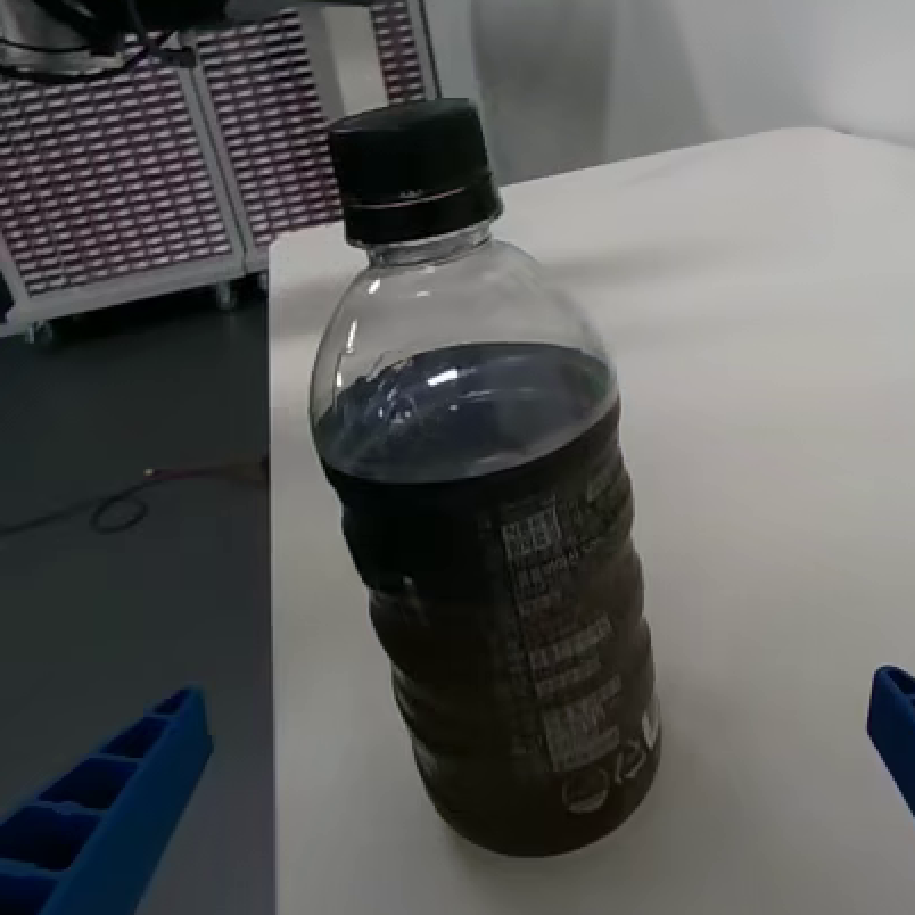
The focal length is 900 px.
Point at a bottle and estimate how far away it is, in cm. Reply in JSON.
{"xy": [492, 538], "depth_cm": 18.3}
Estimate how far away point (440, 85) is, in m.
3.18
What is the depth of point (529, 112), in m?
2.15
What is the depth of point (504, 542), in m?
0.18
